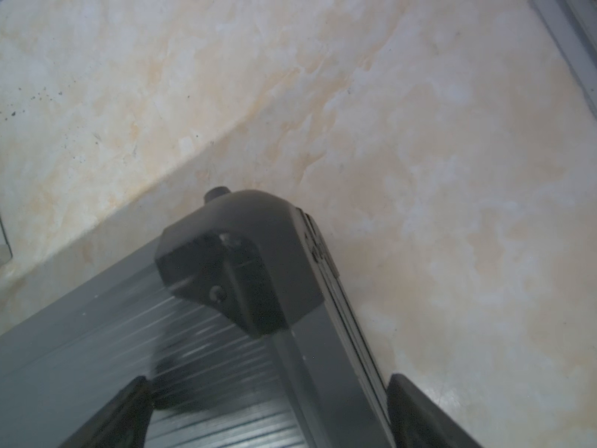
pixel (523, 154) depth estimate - 0.153 m.
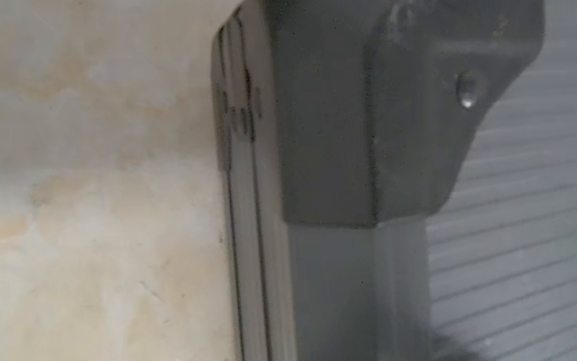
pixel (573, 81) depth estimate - 0.093 m.
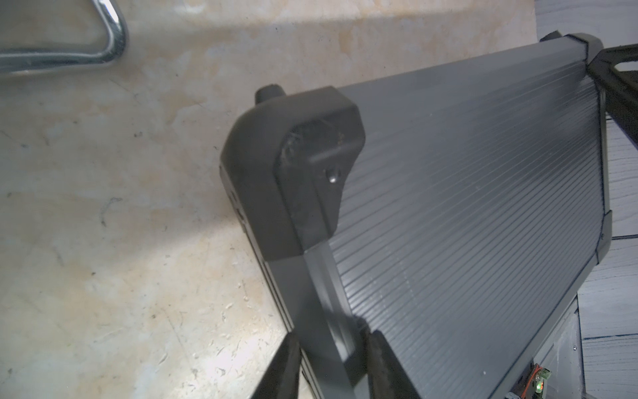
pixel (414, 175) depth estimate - 0.104 m.
